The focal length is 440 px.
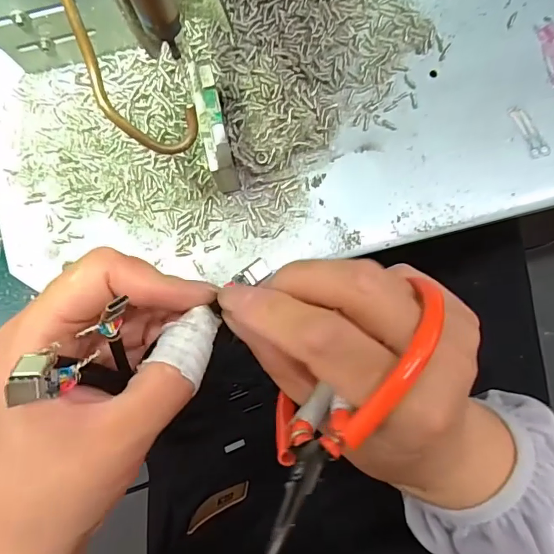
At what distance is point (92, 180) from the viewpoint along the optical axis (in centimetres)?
22.9

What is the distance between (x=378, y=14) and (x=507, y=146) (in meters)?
0.10

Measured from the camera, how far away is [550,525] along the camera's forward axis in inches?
7.61

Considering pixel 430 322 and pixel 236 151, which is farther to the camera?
pixel 236 151

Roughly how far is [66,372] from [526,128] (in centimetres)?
24.2

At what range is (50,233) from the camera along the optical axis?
0.745 feet

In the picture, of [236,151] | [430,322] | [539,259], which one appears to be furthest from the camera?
[539,259]

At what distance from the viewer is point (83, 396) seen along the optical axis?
0.15m

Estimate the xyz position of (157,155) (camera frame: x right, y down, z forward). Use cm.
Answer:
(-6.2, -6.2, 22.9)

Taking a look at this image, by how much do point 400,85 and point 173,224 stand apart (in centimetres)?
13.9

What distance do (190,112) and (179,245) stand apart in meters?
0.08

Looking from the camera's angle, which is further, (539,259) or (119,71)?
(539,259)

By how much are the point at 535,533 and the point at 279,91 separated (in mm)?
236

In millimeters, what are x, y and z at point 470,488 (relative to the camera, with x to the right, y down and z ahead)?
(84, 92, 193)

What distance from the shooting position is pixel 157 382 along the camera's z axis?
14.2cm

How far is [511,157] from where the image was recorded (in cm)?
23.1

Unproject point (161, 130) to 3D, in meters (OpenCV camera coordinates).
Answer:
(-0.059, -0.075, 0.228)

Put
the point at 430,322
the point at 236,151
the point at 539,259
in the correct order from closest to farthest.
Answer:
the point at 430,322, the point at 236,151, the point at 539,259

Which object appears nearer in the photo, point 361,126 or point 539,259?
point 361,126

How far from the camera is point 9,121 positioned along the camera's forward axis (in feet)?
0.76

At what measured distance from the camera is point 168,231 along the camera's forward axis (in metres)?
0.23

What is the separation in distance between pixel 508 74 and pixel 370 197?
98mm

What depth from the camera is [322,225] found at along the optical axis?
0.23m
